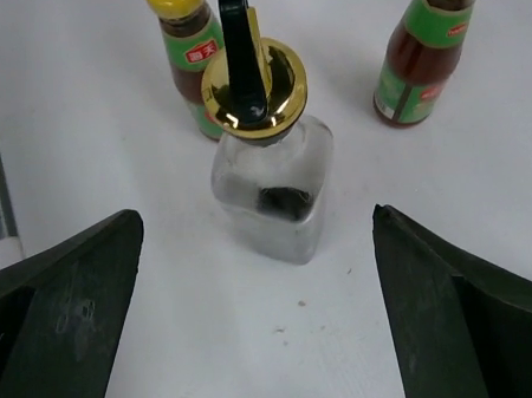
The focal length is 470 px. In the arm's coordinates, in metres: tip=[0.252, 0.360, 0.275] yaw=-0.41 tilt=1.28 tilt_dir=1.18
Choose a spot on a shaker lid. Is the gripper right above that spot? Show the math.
Shaker lid: at (253, 78)
Spot straight below the gripper: (283, 303)
Error right in the picture ~ 0.002 m
Error up in the picture ~ 0.030 m
Picture right, in the arm's axes = (cos(yaw), sin(yaw)) = (cos(-0.41), sin(-0.41)) = (0.917, -0.399)
Picture up, in the arm's axes = (-sin(yaw), cos(yaw)) = (0.399, 0.917)
Move = error right * picture right + error up * picture up = 0.002 * (0.917, -0.399) + 0.030 * (0.399, 0.917) = (0.014, 0.027) m
Target = tip + move = (0.252, 0.360) + (0.014, 0.027) = (0.266, 0.387) m
Distance to move = sqrt(0.014**2 + 0.027**2) = 0.030 m
Lined up (within 0.02 m)? 0.030 >= 0.02, so no
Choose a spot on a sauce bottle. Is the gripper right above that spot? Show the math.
Sauce bottle: at (425, 47)
Spot straight below the gripper: (283, 303)
Error right in the picture ~ 0.100 m
Error up in the picture ~ 0.146 m
Picture right, in the arm's axes = (cos(yaw), sin(yaw)) = (cos(-0.41), sin(-0.41)) = (0.917, -0.399)
Picture up, in the arm's axes = (-sin(yaw), cos(yaw)) = (0.399, 0.917)
Move = error right * picture right + error up * picture up = 0.100 * (0.917, -0.399) + 0.146 * (0.399, 0.917) = (0.150, 0.094) m
Target = tip + move = (0.252, 0.360) + (0.150, 0.094) = (0.402, 0.454) m
Distance to move = sqrt(0.150**2 + 0.094**2) = 0.177 m
Lined up (within 0.02 m)? 0.177 >= 0.02, so no
